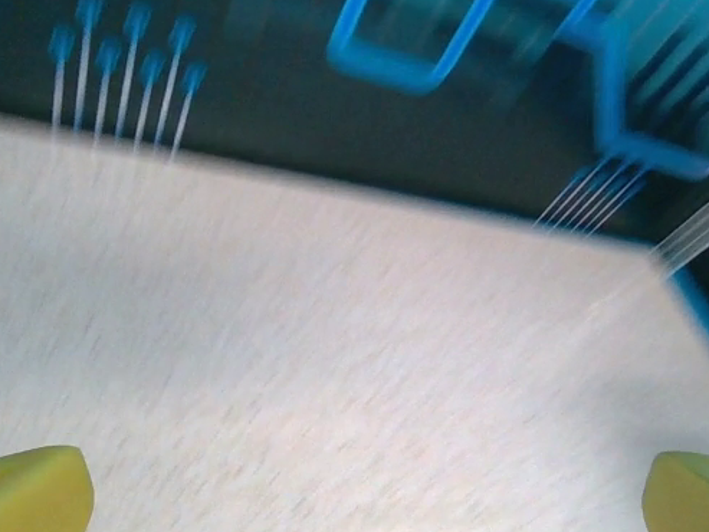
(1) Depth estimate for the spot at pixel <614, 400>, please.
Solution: Depth: 61.9 centimetres.
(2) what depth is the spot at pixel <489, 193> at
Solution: 73.1 centimetres, roughly.
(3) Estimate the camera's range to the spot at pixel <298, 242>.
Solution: 56.9 centimetres.
